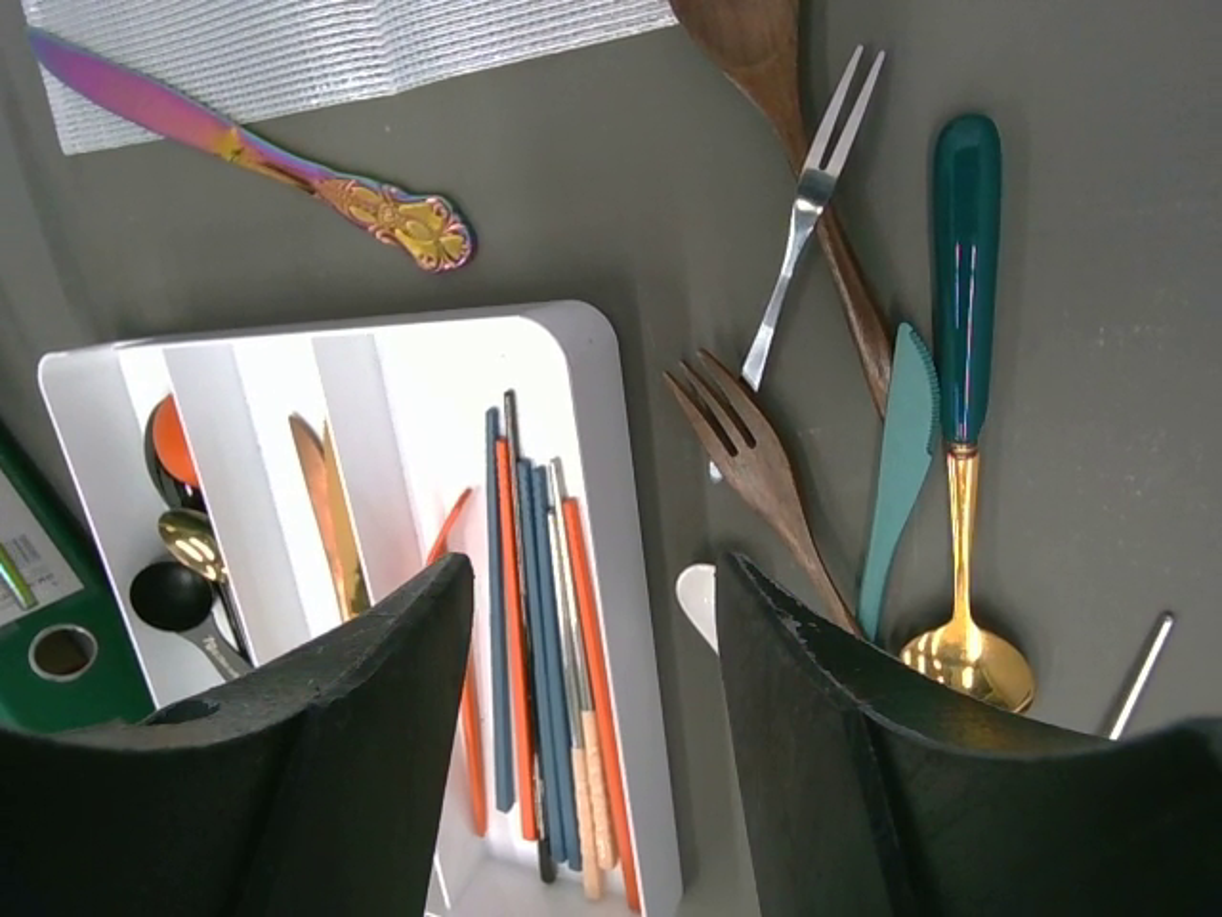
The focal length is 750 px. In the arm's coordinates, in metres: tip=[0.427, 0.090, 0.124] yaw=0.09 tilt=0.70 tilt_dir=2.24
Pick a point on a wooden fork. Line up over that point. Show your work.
Wooden fork: pixel (755, 470)
Where the gripper would land: (726, 444)
Gap right in the image ≈ 0.009 m
Gap up in the image ≈ -0.008 m
Image right, in the arm's axes = (cos(yaw), sin(yaw)) = (cos(0.09), sin(0.09)) = (0.996, 0.090)
Image up, in the arm's axes = (-sin(yaw), cos(yaw)) = (-0.090, 0.996)
Move = gap right * image right + gap up * image up = 0.009 * (0.996, 0.090) + (-0.008) * (-0.090, 0.996) = (0.010, -0.007) m
Target = tip + move = (0.427, 0.090) + (0.010, -0.007) = (0.437, 0.083) m
Distance to move = sqrt(0.010^2 + (-0.007)^2) = 0.012 m
Lined up before moving (within 0.02 m)? 0.012 < 0.02, so yes
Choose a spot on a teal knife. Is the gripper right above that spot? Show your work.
Teal knife: pixel (898, 478)
Where the gripper would land: (726, 444)
Gap right in the image ≈ 0.052 m
Gap up in the image ≈ -0.005 m
Image right, in the arm's axes = (cos(yaw), sin(yaw)) = (cos(0.09), sin(0.09)) = (0.996, 0.090)
Image up, in the arm's axes = (-sin(yaw), cos(yaw)) = (-0.090, 0.996)
Move = gap right * image right + gap up * image up = 0.052 * (0.996, 0.090) + (-0.005) * (-0.090, 0.996) = (0.052, 0.000) m
Target = tip + move = (0.427, 0.090) + (0.052, 0.000) = (0.479, 0.090) m
Distance to move = sqrt(0.052^2 + 0.000^2) = 0.052 m
Lined up (within 0.02 m)? 0.052 >= 0.02, so no
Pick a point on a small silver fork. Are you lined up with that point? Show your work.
Small silver fork: pixel (812, 211)
Where the gripper would land: (726, 444)
Gap right in the image ≈ 0.021 m
Gap up in the image ≈ 0.069 m
Image right, in the arm's axes = (cos(yaw), sin(yaw)) = (cos(0.09), sin(0.09)) = (0.996, 0.090)
Image up, in the arm's axes = (-sin(yaw), cos(yaw)) = (-0.090, 0.996)
Move = gap right * image right + gap up * image up = 0.021 * (0.996, 0.090) + 0.069 * (-0.090, 0.996) = (0.015, 0.071) m
Target = tip + move = (0.427, 0.090) + (0.015, 0.071) = (0.442, 0.161) m
Distance to move = sqrt(0.015^2 + 0.071^2) = 0.073 m
Lined up (within 0.02 m)? 0.073 >= 0.02, so no
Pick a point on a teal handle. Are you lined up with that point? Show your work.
Teal handle: pixel (965, 344)
Where the gripper would land: (726, 444)
Gap right in the image ≈ 0.064 m
Gap up in the image ≈ 0.036 m
Image right, in the arm's axes = (cos(yaw), sin(yaw)) = (cos(0.09), sin(0.09)) = (0.996, 0.090)
Image up, in the arm's axes = (-sin(yaw), cos(yaw)) = (-0.090, 0.996)
Move = gap right * image right + gap up * image up = 0.064 * (0.996, 0.090) + 0.036 * (-0.090, 0.996) = (0.061, 0.042) m
Target = tip + move = (0.427, 0.090) + (0.061, 0.042) = (0.488, 0.132) m
Distance to move = sqrt(0.061^2 + 0.042^2) = 0.074 m
Lined up (within 0.02 m)? 0.074 >= 0.02, so no
